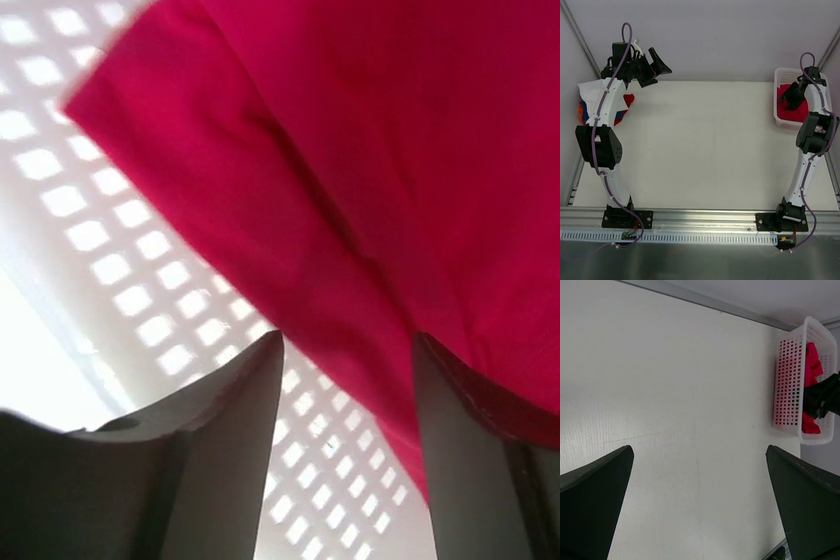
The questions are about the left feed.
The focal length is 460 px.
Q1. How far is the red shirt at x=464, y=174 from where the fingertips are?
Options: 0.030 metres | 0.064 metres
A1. 0.064 metres

